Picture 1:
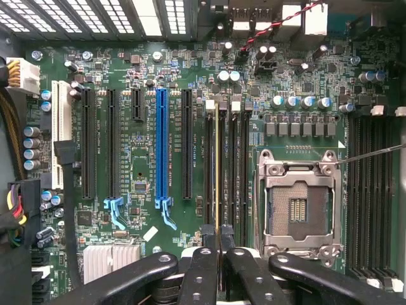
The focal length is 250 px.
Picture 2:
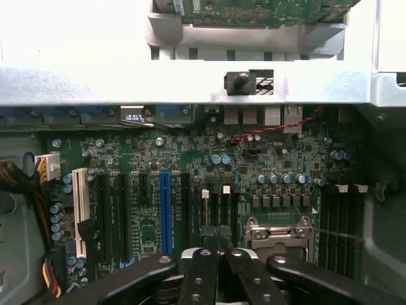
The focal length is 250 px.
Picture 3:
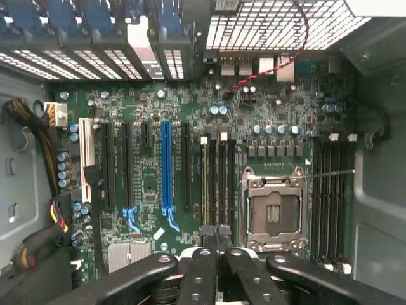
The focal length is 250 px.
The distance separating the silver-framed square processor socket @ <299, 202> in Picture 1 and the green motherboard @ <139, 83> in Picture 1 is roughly 0.171 metres.
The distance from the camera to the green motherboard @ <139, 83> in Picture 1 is 0.212 metres.
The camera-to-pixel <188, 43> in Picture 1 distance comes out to 0.213 metres.
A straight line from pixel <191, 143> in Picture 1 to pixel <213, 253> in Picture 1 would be 0.113 metres long.
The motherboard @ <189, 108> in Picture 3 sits 0.267 metres from the camera.
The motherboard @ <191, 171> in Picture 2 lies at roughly 0.253 metres from the camera.
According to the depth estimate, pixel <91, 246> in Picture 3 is 0.273 metres from the camera.
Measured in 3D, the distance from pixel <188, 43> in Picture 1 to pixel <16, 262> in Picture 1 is 0.212 metres.
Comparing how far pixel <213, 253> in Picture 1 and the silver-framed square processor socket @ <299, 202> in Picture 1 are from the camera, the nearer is pixel <213, 253> in Picture 1.
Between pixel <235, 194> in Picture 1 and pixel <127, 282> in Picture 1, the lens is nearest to pixel <127, 282> in Picture 1.
